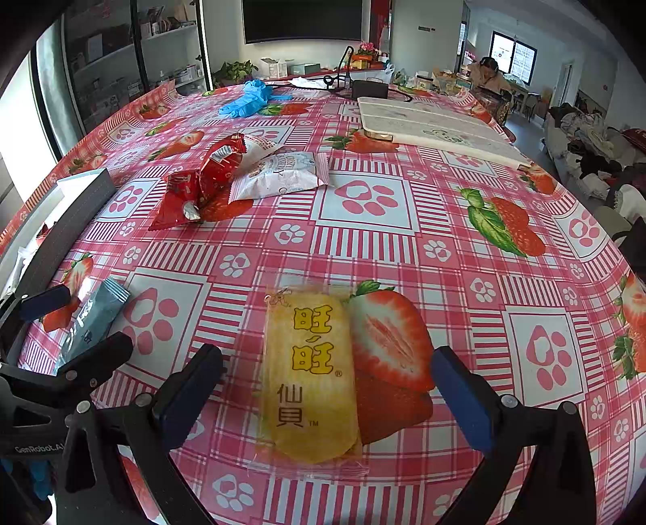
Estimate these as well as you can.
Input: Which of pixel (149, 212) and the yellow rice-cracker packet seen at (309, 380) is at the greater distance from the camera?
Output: Checking pixel (149, 212) against the yellow rice-cracker packet seen at (309, 380), the farther from the camera turns out to be pixel (149, 212).
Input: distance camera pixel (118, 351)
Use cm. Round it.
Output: Measured from the camera, pixel (118, 351) is 9 cm away.
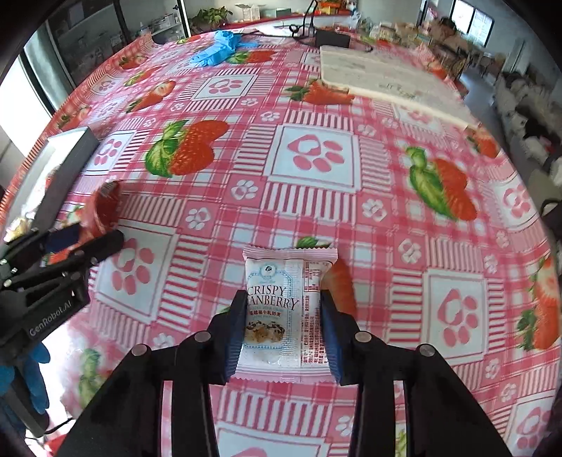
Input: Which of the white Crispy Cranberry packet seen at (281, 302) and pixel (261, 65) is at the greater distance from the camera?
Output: Checking the white Crispy Cranberry packet seen at (281, 302) against pixel (261, 65), the farther from the camera turns out to be pixel (261, 65).
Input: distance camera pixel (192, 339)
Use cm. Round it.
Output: Measured from the camera, pixel (192, 339) is 7 cm away.
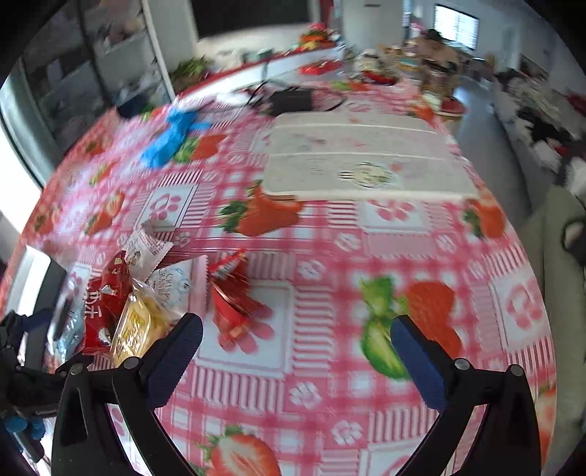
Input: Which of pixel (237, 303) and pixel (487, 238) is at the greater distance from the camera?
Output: Checking pixel (237, 303) against pixel (487, 238), the farther from the camera turns out to be pixel (487, 238).
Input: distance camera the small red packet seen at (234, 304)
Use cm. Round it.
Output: Measured from the camera, the small red packet seen at (234, 304) is 14 cm away.
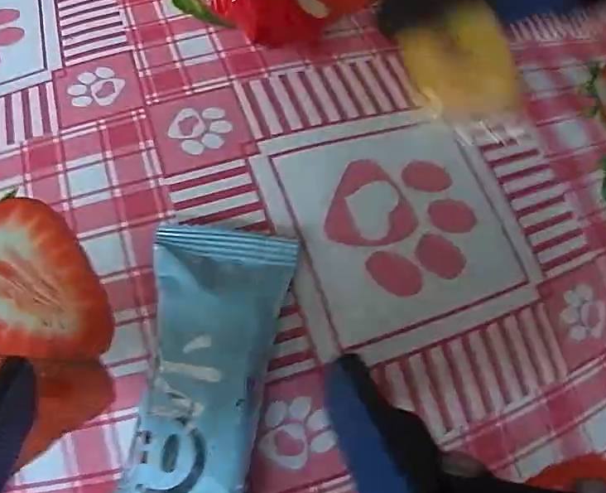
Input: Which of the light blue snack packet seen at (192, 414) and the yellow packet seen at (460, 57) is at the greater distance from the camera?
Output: Checking the light blue snack packet seen at (192, 414) against the yellow packet seen at (460, 57), the farther from the camera turns out to be the yellow packet.
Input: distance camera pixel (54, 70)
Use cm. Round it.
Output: Measured from the camera, pixel (54, 70) is 16 cm away.
